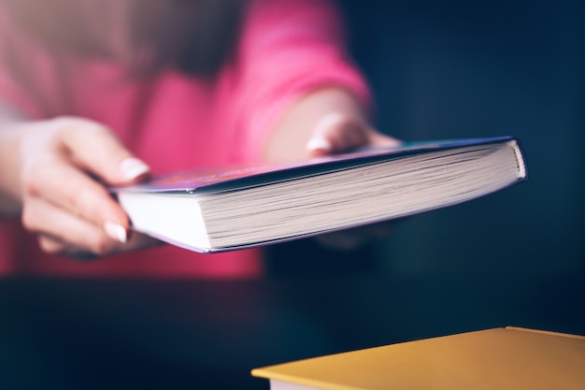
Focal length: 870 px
Which is closer: the spot at pixel (102, 136), the spot at pixel (218, 211)? The spot at pixel (218, 211)
I want to know how far the book cover at (317, 193) is from the camera. Roughly is fine. About 17 in
I want to know how far the spot at pixel (472, 170) is from the camera. Roughly is fine. About 18 in
The spot at pixel (327, 169) is how far from the camera? Roughly is fine. About 17 in
